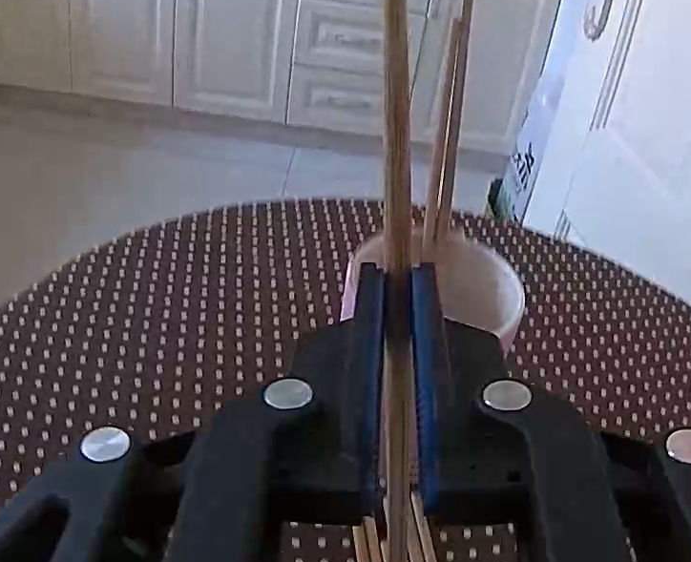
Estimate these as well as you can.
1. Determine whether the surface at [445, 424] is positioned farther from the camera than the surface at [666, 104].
No.
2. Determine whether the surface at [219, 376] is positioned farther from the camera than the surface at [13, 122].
No.
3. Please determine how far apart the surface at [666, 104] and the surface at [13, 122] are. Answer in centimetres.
196 cm.
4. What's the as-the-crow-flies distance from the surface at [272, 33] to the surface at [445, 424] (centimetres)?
179 cm.
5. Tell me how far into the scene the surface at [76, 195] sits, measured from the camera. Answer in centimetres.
154 cm.
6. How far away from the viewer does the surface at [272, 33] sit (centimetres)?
168 cm.
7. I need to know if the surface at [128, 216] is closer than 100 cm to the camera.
No.
